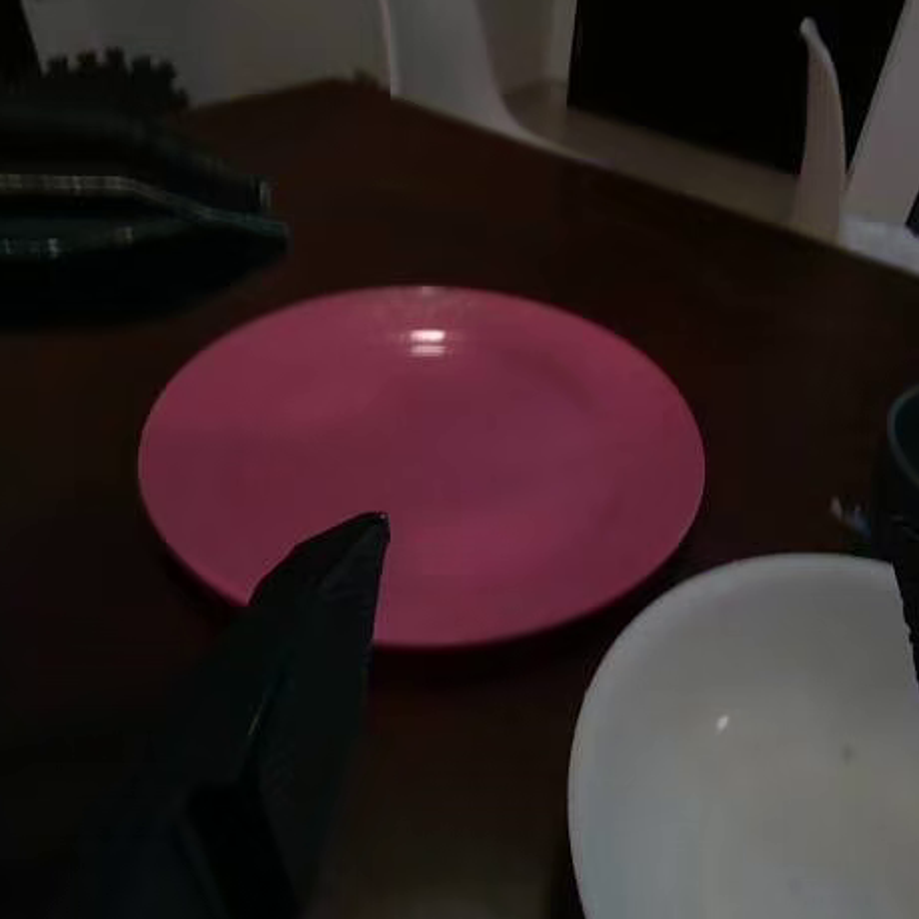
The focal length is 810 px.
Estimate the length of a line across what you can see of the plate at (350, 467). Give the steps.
Physical span ~ 19.9 cm
Edge pixels: (139, 467), (701, 467)
Apparent span = 701 - 139 = 562 px
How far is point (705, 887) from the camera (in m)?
0.192
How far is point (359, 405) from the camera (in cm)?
33.4
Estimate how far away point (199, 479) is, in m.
0.278
